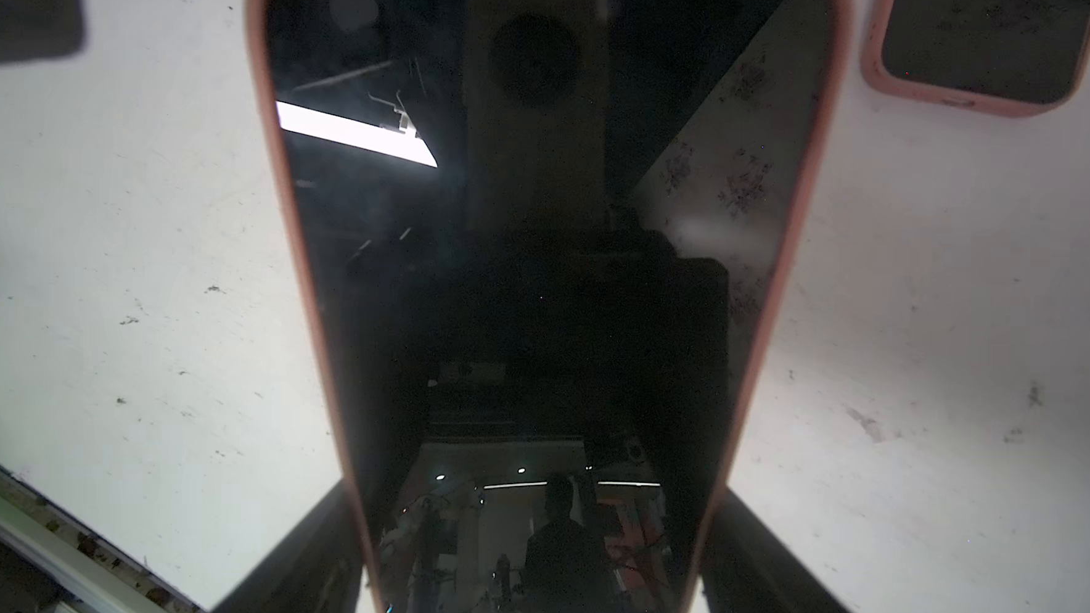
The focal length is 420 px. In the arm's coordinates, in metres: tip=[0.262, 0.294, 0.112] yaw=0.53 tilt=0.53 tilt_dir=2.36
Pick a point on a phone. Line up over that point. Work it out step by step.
Phone: pixel (987, 6)
Where the gripper would land: (555, 384)
Error right in the image ≈ 0.175 m
Error up in the image ≈ 0.150 m
Image right, in the arm's axes = (cos(yaw), sin(yaw)) = (cos(0.53), sin(0.53)) = (0.863, 0.506)
Image up, in the arm's axes = (-sin(yaw), cos(yaw)) = (-0.506, 0.863)
Move = error right × image right + error up × image up = 0.175 × (0.863, 0.506) + 0.150 × (-0.506, 0.863) = (0.075, 0.218) m
New position = tip + move = (0.262, 0.294) + (0.075, 0.218) = (0.337, 0.512) m
Distance to move = √(0.075² + 0.218²) = 0.231 m
Lined up before moving (within 0.02 m)? 0.231 ≥ 0.02, so no
